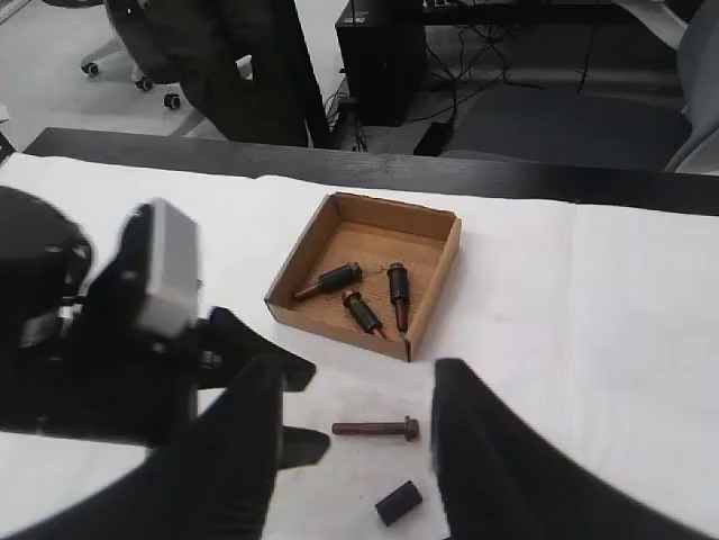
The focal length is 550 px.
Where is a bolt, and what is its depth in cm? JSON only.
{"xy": [408, 428], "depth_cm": 45.5}
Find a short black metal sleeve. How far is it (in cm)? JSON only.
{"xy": [348, 275], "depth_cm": 56.7}
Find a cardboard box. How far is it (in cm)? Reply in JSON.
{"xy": [375, 233], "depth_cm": 61.5}
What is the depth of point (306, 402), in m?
0.501
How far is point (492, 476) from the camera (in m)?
0.078
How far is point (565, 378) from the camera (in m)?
0.473
